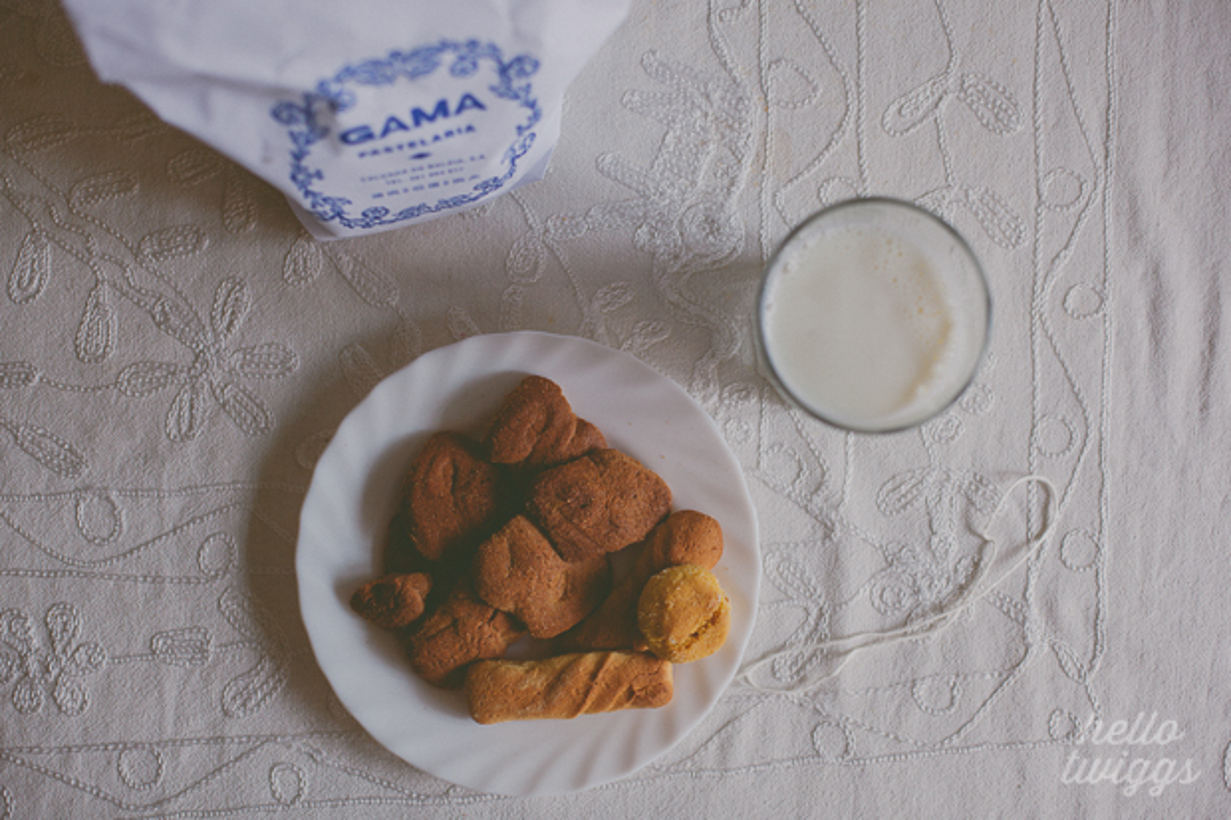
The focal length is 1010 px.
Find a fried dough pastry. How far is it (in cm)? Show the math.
Pixel: (566, 685)
Opposite edges: (467, 693), (672, 678)
Size in the image = √((672 − 467)² + (693 − 678)²) = 206 px
Physical size ≈ 7.9 cm
Depth = focal length × physical size / size in the image = 1010 × 7.9 / 206 = 38.7 cm
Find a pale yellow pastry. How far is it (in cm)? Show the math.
Pixel: (683, 614)
Opposite edges: (680, 564), (685, 662)
Size in the image = √((685 − 680)² + (662 − 564)²) = 98 px
Physical size ≈ 3.7 cm
Depth = focal length × physical size / size in the image = 1010 × 3.7 / 98 = 38.1 cm
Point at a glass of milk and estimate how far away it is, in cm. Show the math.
Pixel: (872, 316)
Opposite edges: (785, 396), (959, 237)
Size in the image = √((959 − 785)² + (396 − 237)²) = 236 px
Physical size ≈ 8.9 cm
Depth = focal length × physical size / size in the image = 1010 × 8.9 / 236 = 38.1 cm
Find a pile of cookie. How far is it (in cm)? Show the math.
Pixel: (547, 566)
Opposite edges: (400, 511), (725, 638)
Size in the image = √((725 − 400)² + (638 − 511)²) = 349 px
Physical size ≈ 13.6 cm
Depth = focal length × physical size / size in the image = 1010 × 13.6 / 349 = 39.4 cm
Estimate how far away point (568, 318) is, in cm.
42.2
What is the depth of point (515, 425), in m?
0.386
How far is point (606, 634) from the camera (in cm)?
39.7
